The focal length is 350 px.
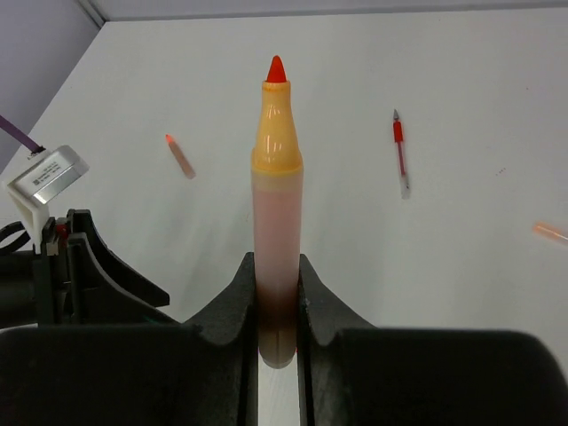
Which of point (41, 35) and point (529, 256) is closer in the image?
point (529, 256)

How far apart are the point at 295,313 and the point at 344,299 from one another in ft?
0.940

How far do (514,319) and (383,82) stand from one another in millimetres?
349

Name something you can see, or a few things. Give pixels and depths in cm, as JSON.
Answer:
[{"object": "orange pen", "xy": [277, 177], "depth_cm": 8.6}, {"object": "red pen", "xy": [400, 158], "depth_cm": 43.9}, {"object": "peach-pink stick", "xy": [180, 156], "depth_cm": 53.5}]

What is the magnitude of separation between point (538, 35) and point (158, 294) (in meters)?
0.588

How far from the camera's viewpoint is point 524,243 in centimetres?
36.3

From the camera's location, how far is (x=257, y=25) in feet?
2.085

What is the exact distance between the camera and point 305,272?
0.395 feet

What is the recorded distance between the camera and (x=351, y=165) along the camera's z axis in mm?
456

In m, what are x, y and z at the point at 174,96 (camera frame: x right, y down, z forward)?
(-0.190, -0.207, 0.607)

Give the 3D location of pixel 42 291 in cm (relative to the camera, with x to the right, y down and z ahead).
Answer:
(-16.1, 5.2, 23.0)

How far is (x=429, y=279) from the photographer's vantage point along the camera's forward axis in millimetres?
372

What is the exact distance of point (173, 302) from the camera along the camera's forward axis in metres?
0.437

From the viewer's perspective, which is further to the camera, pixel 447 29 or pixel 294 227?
pixel 447 29

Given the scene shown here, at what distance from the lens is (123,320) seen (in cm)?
25.7

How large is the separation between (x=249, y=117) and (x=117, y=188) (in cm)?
23.7

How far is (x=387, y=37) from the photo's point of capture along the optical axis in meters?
0.540

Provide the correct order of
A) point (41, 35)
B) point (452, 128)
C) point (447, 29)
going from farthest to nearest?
1. point (41, 35)
2. point (447, 29)
3. point (452, 128)
